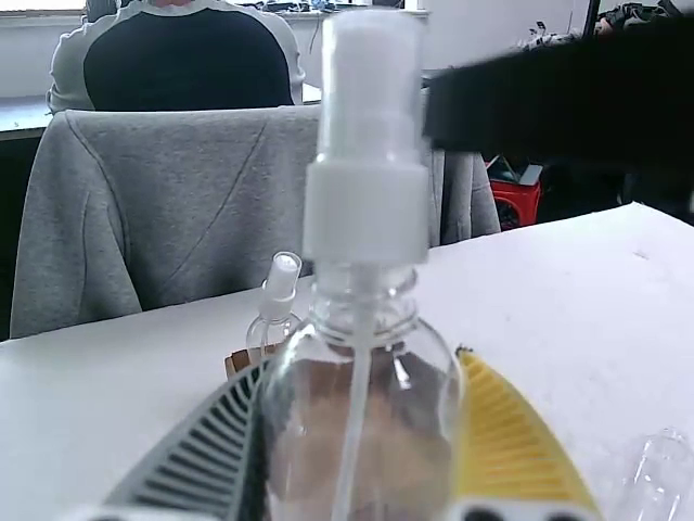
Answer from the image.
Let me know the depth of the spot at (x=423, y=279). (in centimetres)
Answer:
~58.8 cm
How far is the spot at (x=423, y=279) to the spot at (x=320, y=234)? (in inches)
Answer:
~18.9 in
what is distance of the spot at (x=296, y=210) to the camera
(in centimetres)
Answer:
~57.7 cm
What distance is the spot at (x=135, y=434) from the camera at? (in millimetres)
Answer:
~404 mm
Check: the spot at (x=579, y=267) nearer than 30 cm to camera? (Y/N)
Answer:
N
